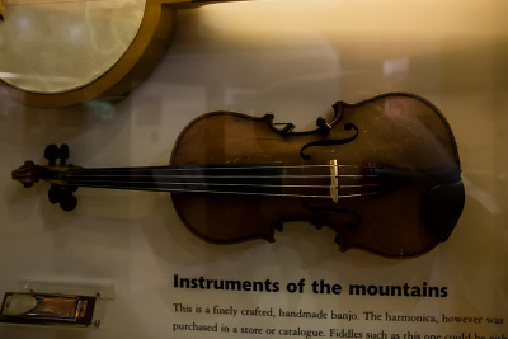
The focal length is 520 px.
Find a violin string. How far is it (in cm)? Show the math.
Pixel: (238, 193)
Edge pixels: (85, 186), (375, 193)
Span in pixels = sqrt((375 - 85)**2 + (193 - 186)**2) = 290 px
Actual span ~ 33.5 cm
Distance from the camera = focal length * actual span / span in pixels = 520 * 33.5 / 290 = 60.1 cm
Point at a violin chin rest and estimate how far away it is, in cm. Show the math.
Pixel: (443, 208)
Edge pixels: (437, 238), (452, 182)
Span in pixels = sqrt((452 - 437)**2 + (238 - 182)**2) = 58 px
Actual span ~ 6.8 cm
Distance from the camera = focal length * actual span / span in pixels = 520 * 6.8 / 58 = 61.0 cm
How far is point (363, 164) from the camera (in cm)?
60.3
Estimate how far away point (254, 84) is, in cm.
68.2
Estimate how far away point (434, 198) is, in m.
0.601
